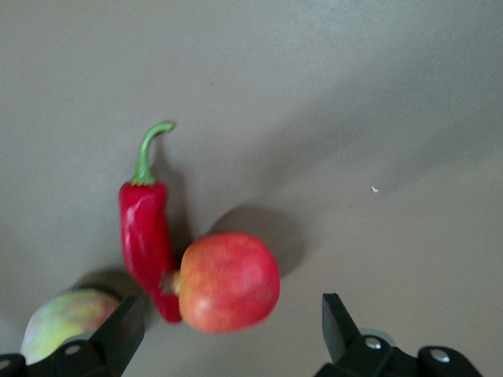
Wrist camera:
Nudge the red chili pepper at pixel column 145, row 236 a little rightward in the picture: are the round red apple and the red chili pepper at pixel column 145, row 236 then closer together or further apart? Closer together.
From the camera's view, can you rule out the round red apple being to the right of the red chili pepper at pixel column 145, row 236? No.
